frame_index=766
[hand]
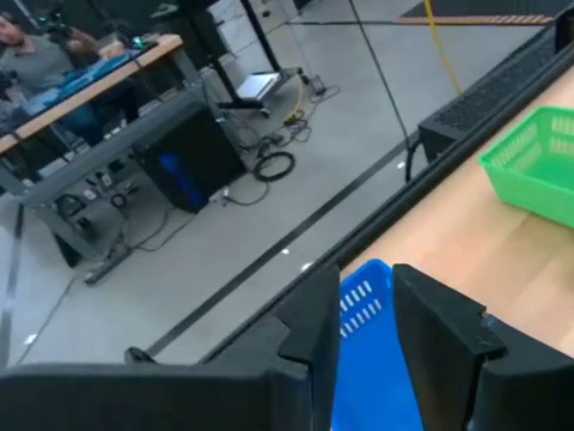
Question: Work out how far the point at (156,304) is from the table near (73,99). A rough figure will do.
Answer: approximately 4 feet

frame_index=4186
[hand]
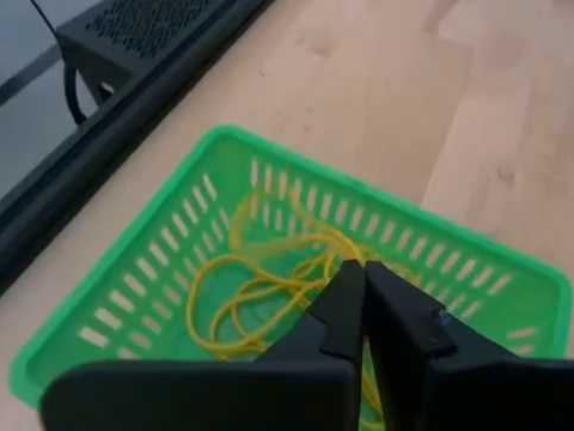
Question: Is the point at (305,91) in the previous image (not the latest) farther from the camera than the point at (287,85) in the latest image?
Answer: yes

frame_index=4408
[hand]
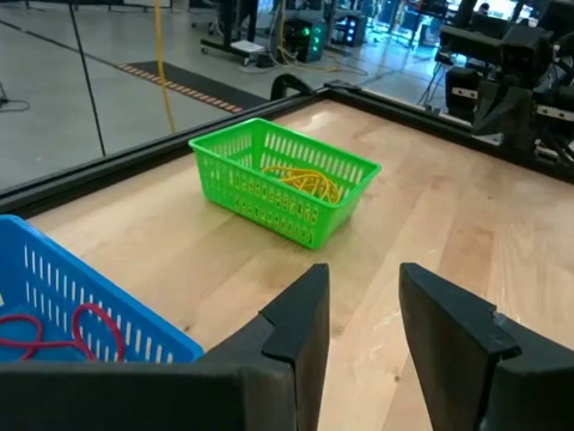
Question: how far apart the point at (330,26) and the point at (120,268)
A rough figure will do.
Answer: approximately 17 feet

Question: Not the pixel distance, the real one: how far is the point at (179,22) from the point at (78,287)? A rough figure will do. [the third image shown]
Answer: approximately 19 feet

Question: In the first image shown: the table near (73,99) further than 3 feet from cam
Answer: yes

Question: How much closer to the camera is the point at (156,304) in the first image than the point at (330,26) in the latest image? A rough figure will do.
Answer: 9 feet

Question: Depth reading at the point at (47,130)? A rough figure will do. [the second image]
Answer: approximately 4 feet

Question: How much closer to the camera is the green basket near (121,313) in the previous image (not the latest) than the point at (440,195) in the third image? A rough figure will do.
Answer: 1 foot

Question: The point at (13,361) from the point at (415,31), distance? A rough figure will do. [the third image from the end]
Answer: approximately 11 feet

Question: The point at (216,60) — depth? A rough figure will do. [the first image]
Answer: approximately 10 feet

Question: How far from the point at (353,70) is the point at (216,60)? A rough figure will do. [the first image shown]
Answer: approximately 3 feet

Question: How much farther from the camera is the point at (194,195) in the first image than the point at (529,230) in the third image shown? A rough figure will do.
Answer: 7 feet

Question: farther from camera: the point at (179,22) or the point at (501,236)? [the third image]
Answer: the point at (179,22)

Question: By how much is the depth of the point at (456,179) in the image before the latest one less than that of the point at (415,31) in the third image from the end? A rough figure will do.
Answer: 9 feet

